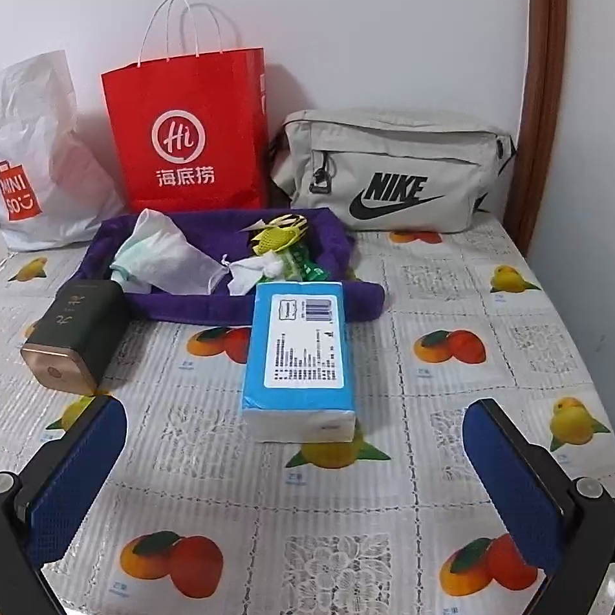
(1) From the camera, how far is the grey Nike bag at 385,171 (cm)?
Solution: Close to 55.0 centimetres.
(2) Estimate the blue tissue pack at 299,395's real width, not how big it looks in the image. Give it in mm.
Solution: Somewhere near 88 millimetres.
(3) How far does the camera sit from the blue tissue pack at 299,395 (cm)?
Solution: Roughly 30.3 centimetres.
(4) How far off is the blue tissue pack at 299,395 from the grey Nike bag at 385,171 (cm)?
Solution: Around 37.5 centimetres, point to point.
